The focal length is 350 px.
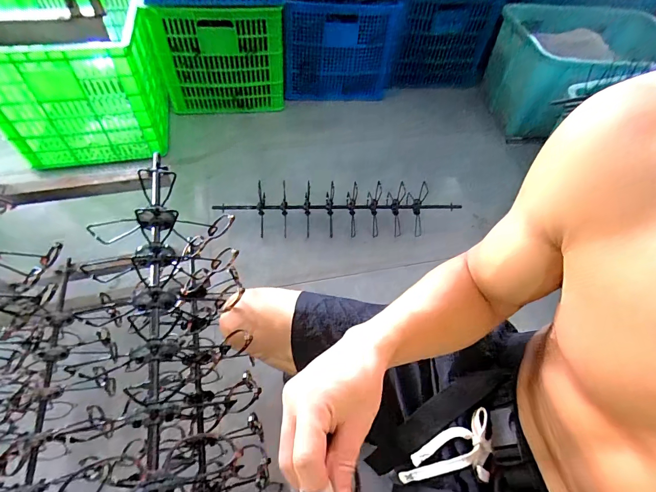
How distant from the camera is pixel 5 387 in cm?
56.4

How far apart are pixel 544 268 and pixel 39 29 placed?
570 millimetres

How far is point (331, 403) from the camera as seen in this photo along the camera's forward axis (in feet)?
0.808

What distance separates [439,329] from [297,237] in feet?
2.629

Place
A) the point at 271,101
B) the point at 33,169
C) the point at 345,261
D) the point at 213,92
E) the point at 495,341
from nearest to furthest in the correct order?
the point at 495,341 < the point at 345,261 < the point at 33,169 < the point at 213,92 < the point at 271,101

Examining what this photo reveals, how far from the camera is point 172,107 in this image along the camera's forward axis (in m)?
1.606

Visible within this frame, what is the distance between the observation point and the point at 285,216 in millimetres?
1135

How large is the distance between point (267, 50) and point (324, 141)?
0.558 m

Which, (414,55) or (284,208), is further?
(414,55)

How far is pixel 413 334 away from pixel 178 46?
165.1cm

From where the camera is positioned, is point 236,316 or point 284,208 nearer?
point 236,316

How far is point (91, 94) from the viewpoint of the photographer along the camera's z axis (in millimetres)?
1133

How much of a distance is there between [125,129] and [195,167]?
33.7cm

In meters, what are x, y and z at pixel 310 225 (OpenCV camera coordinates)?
(-0.058, -0.065, 1.141)

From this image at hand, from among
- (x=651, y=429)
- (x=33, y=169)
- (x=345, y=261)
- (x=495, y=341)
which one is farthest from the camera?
(x=33, y=169)

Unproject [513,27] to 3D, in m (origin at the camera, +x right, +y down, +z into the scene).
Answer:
(0.742, -0.873, 1.406)

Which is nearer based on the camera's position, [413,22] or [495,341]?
[495,341]

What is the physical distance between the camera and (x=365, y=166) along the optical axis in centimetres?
190.4

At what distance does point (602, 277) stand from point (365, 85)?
7.496 ft

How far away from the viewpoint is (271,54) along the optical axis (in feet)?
6.196

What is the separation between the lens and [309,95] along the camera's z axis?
2200 mm

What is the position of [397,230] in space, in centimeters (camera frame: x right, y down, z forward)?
(23.5, -5.2, 117.6)

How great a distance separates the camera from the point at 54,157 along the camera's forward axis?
1.258 m
